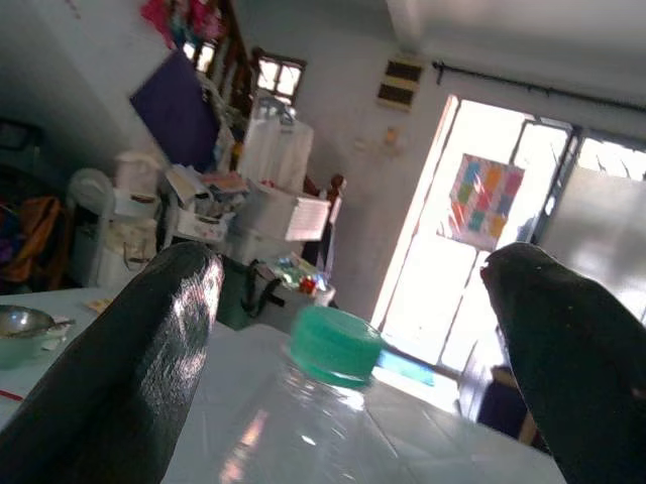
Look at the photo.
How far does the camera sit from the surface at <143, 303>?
around 2.6in

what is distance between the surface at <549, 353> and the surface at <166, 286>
around 2.7in

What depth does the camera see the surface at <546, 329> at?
around 2.9in

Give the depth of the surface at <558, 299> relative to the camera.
around 2.9in

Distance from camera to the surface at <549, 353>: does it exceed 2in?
yes

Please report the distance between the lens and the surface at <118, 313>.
around 2.6in

